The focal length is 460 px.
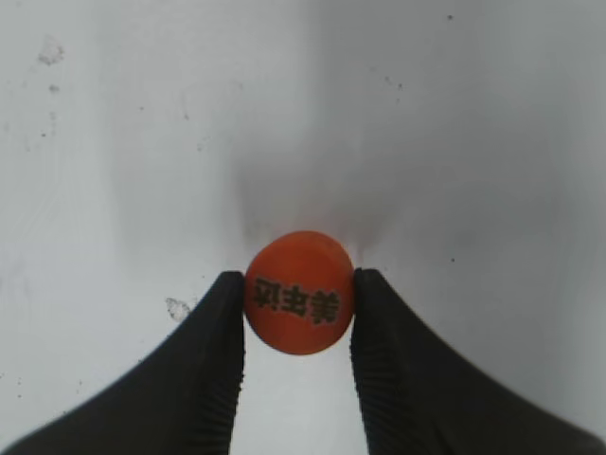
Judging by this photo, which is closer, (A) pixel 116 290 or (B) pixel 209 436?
(B) pixel 209 436

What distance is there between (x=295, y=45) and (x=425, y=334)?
8.0 cm

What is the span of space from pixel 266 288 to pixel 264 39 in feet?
0.214

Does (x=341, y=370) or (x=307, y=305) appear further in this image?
(x=341, y=370)

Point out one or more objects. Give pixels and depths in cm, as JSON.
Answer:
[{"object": "orange cap", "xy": [300, 291], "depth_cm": 11.1}]

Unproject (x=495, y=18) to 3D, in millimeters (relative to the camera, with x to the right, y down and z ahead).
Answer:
(48, -48, 117)

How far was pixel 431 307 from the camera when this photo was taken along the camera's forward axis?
13.7 cm

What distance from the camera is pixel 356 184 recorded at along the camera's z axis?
0.130 metres

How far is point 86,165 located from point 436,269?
0.106 meters

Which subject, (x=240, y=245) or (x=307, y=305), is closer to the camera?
(x=307, y=305)

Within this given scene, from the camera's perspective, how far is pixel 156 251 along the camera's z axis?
0.461ft

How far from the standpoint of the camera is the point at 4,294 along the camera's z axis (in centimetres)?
14.9

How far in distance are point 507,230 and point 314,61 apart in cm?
7.0

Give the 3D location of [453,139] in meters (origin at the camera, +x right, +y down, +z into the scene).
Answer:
(0.040, -0.019, 0.125)

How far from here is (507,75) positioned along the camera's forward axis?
0.394ft

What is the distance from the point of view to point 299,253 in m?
0.114

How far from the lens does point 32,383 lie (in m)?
0.156

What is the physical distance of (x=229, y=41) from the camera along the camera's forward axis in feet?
0.409
